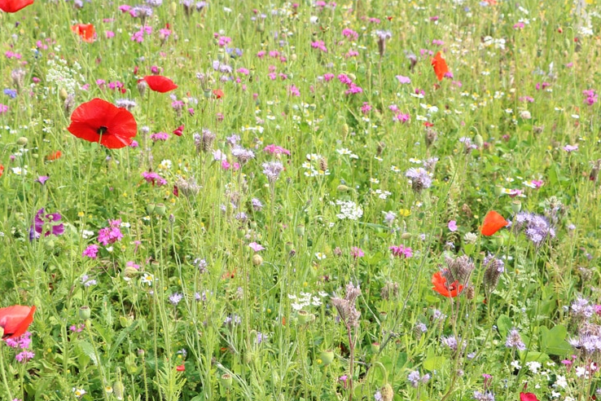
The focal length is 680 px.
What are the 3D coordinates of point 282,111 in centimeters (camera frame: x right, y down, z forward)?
(-9, -47, 360)

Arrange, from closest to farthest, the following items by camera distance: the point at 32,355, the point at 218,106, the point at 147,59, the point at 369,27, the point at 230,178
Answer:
the point at 32,355 → the point at 230,178 → the point at 218,106 → the point at 147,59 → the point at 369,27

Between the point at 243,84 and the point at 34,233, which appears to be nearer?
the point at 34,233

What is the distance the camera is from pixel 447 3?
16.1ft

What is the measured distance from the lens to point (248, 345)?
1.66 metres

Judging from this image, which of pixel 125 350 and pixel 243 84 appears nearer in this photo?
pixel 125 350

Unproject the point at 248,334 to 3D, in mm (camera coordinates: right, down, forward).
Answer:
(-124, 321, 1644)

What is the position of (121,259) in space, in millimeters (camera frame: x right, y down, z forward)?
(-599, 198, 2278)

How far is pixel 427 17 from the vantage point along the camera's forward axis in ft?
15.0

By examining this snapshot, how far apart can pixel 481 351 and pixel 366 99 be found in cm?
233

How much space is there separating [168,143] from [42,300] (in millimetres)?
1148

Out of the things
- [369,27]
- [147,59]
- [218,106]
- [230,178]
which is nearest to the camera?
[230,178]

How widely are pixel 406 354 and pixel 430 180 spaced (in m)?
0.52

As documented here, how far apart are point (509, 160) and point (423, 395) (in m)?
1.79

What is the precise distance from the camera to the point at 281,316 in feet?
5.66

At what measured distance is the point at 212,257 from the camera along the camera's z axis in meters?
2.24

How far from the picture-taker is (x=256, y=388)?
1728mm

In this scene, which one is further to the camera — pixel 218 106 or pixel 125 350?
pixel 218 106

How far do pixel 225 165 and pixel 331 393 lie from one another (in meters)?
1.09

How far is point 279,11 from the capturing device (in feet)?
14.1

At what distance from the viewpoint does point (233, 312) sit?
6.57ft

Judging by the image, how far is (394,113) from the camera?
3506 mm

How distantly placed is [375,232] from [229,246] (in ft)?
2.69
